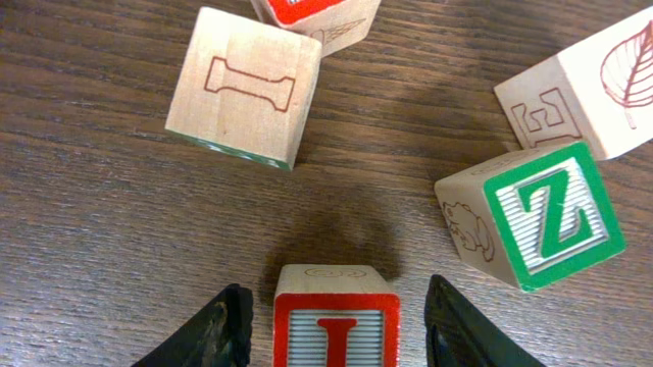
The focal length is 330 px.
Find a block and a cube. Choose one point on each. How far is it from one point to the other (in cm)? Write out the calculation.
Block: at (579, 98), depth ≈ 8.4 cm
Cube: at (532, 218), depth ≈ 8.2 cm
Gap across the image ≈ 3.4 cm
Depth gap = 8.4 - 8.2 = 0.2 cm
Distance = √(gap across the image² + depth gap²) = √(3.4² + 0.2²) = 3.4 cm
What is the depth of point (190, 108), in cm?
7.8
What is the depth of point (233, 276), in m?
0.107
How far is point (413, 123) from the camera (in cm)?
11.3
